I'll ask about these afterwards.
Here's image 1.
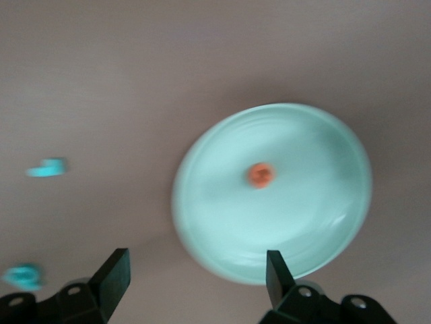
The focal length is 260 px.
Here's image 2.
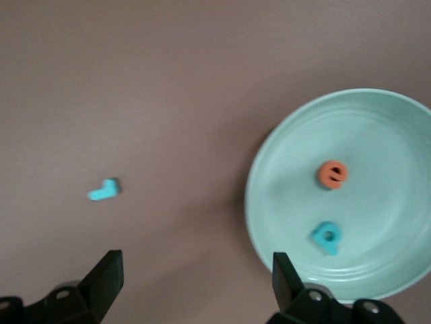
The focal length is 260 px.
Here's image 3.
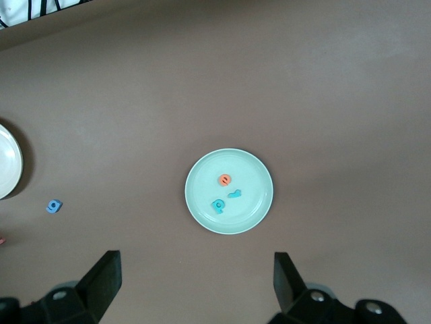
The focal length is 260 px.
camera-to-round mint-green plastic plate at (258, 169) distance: 0.59 metres.
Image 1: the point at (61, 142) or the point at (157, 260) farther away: The point at (157, 260).
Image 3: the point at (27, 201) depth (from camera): 0.62 metres.
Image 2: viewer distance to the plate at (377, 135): 0.24 metres.
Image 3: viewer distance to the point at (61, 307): 0.10 metres.
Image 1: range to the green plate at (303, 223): 0.30 metres.
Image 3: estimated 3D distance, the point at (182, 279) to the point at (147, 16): 0.61 metres.
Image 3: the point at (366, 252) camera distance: 0.62 metres.
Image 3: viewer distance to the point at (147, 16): 0.56 metres.
